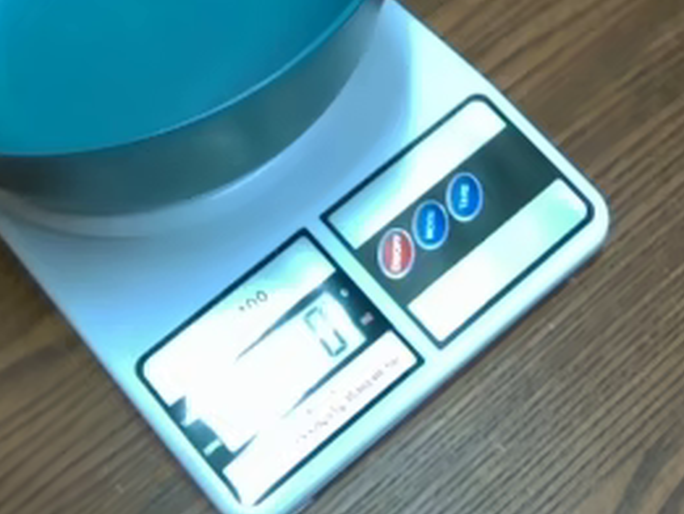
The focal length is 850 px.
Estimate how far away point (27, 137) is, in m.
0.261
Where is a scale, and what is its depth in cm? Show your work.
Location: (279, 305)
Endpoints: (102, 366), (472, 68)
Apparent span = √((472 − 102)² + (366 − 68)²) = 475 px
Physical span ≈ 15.1 cm
Depth = focal length × physical span ÷ apparent span = 850 × 15.1 ÷ 475 = 27.0 cm
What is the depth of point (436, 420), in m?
0.261
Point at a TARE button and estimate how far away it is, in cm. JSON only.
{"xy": [465, 195], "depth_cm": 26.6}
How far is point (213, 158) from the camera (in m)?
0.208
